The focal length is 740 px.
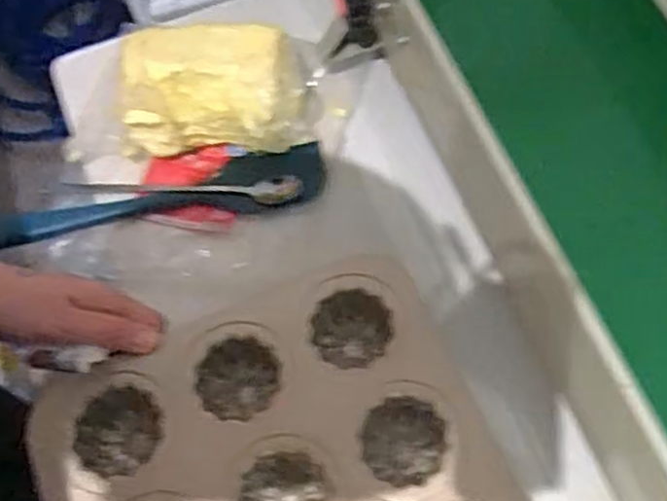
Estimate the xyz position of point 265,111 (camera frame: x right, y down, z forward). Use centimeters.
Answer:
(-4.9, -10.1, 53.7)

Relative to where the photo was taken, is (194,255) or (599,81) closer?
(194,255)

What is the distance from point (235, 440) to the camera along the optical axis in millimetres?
455

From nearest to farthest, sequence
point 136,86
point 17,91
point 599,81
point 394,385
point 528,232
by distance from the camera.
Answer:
point 528,232 < point 394,385 < point 136,86 < point 599,81 < point 17,91

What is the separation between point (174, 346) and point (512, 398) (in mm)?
228

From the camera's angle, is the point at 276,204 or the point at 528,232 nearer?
the point at 528,232

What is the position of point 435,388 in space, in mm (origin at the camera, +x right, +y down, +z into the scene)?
(63, 86, 459)

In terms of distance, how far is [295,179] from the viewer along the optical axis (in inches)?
21.65

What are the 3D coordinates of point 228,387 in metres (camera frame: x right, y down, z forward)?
(-0.072, 0.094, 0.512)

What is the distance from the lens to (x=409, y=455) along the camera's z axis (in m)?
0.485

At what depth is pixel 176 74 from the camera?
53.8cm

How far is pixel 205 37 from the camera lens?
0.552 meters

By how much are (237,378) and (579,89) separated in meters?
0.501

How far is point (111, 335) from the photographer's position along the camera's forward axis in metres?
0.462

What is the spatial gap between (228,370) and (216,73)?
0.211m

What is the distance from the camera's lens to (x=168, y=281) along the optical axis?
0.540 meters

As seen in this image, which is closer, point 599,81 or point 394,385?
point 394,385

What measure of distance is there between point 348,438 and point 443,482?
62 millimetres

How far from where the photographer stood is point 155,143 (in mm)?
559

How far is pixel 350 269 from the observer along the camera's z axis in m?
0.493

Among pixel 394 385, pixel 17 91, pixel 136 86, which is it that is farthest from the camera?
pixel 17 91

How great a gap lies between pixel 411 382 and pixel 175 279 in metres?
0.192

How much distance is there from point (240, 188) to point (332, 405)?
0.186 m
